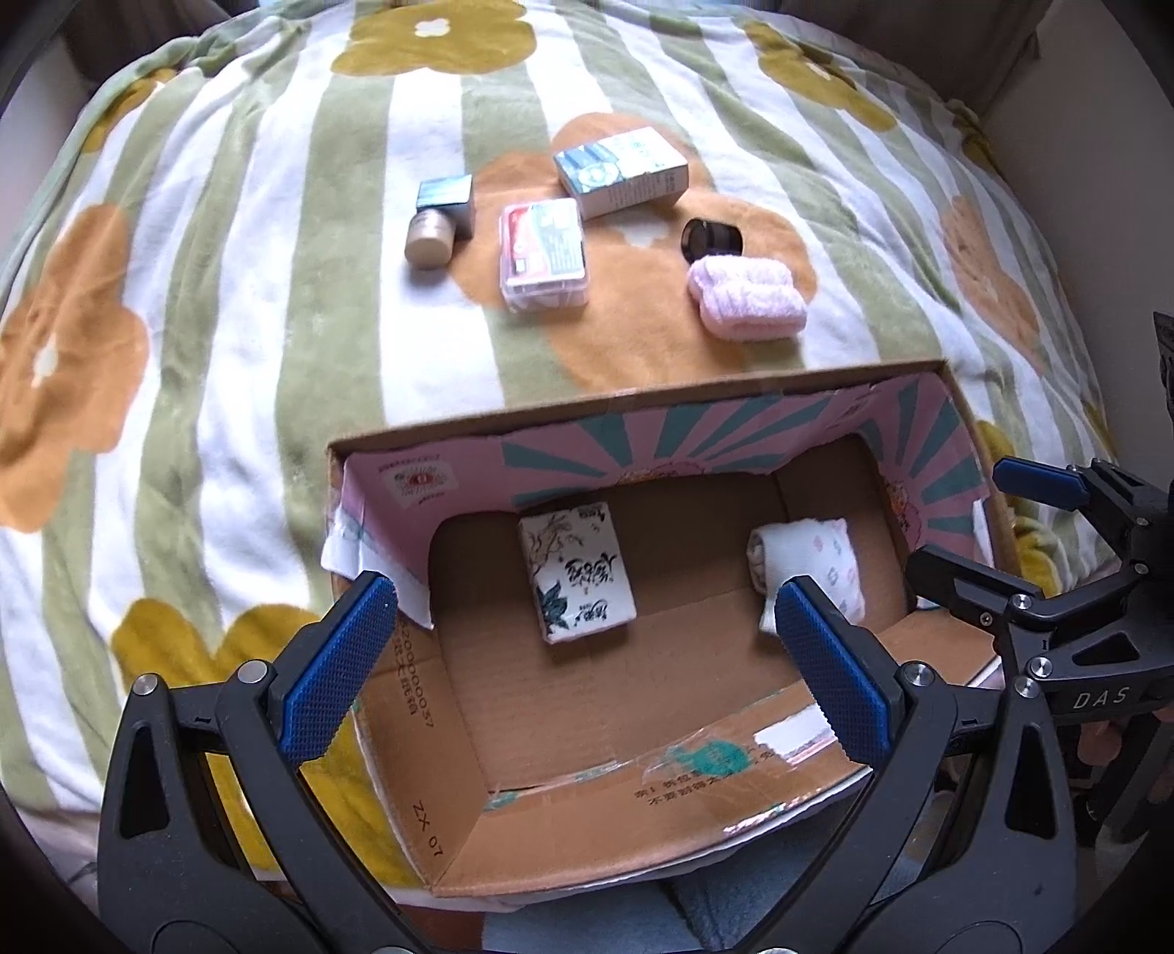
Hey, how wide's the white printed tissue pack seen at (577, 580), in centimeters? 5.0 cm
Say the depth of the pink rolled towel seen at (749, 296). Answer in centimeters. 27.3 cm
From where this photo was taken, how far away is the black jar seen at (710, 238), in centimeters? 28.8 cm
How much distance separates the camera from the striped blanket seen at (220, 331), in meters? 0.242 m
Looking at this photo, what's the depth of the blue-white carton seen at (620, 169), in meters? 0.287 m
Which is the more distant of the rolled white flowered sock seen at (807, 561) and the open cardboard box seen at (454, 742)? the rolled white flowered sock
